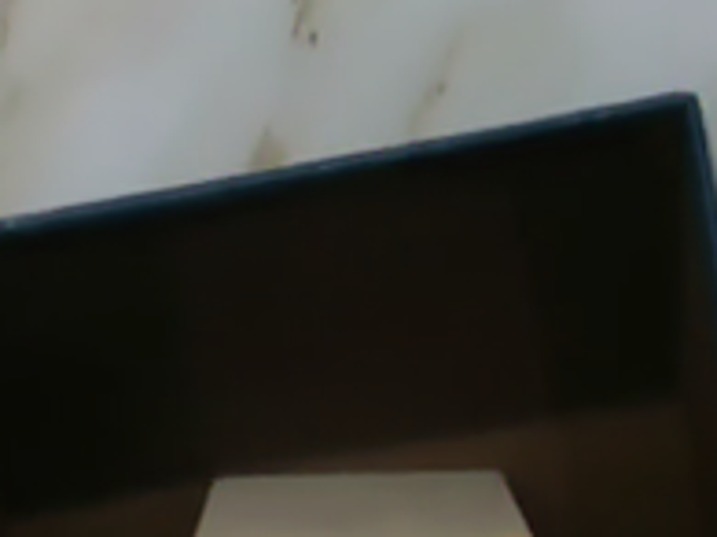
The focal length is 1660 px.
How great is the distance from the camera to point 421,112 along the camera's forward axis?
13.34 inches

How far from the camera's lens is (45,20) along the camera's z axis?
0.338m

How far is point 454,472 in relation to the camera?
0.343 m

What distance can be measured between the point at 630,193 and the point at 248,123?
0.079 meters

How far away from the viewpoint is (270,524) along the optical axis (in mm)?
297

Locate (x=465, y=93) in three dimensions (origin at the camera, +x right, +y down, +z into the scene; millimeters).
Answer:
(22, -36, 338)

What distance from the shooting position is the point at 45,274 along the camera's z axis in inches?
13.35

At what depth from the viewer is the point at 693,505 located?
1.123ft

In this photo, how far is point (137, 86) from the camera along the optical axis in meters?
0.339

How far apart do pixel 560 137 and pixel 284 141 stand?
72mm

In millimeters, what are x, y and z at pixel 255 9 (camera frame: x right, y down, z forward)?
(-21, -53, 337)

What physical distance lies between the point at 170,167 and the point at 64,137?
23mm

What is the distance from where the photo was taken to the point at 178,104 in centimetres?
33.9

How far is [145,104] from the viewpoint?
1.113 feet

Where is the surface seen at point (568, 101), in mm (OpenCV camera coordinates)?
(43, -34, 339)
